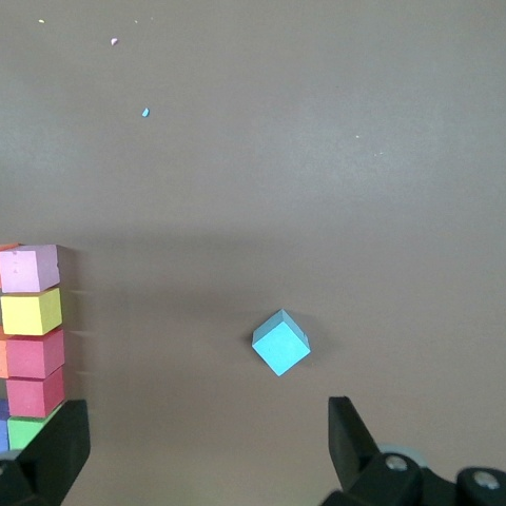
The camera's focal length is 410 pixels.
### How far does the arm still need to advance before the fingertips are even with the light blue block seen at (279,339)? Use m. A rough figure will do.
0.39

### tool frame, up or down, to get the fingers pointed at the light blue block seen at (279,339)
down

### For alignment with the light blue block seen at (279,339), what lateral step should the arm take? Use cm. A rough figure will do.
right 7

